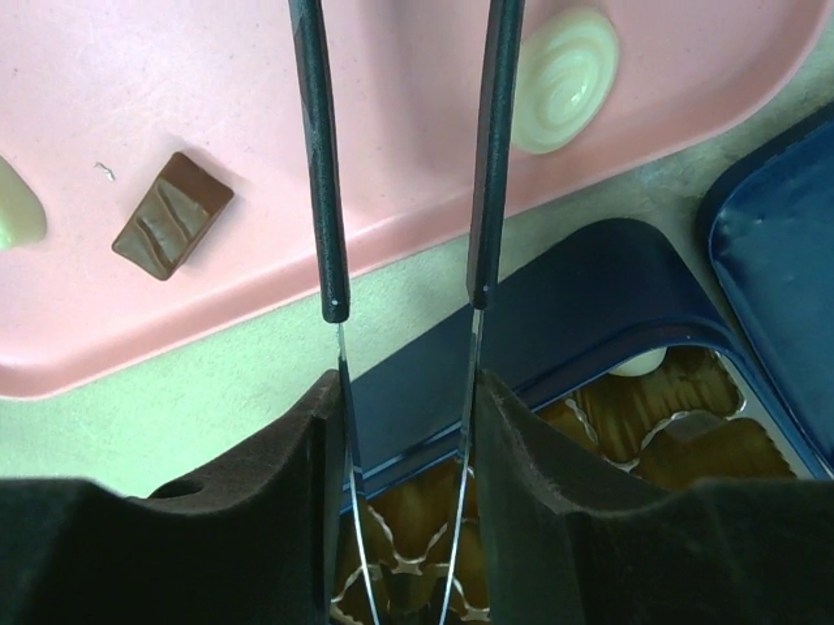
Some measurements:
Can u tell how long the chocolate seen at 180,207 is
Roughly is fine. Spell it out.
four centimetres

